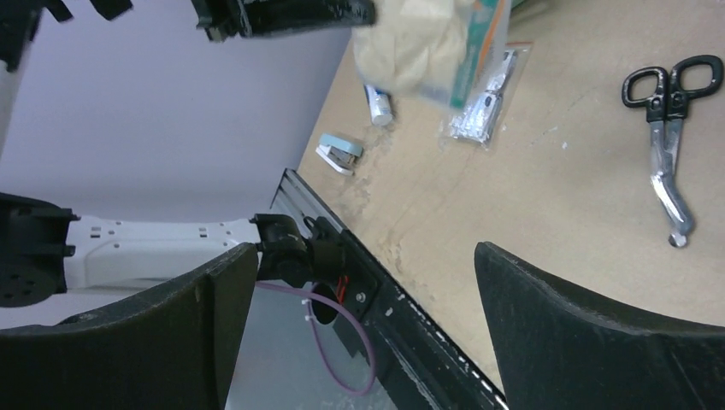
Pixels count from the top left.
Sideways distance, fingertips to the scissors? About 23.3 cm right, I think.
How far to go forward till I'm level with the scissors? It's 16.2 cm.
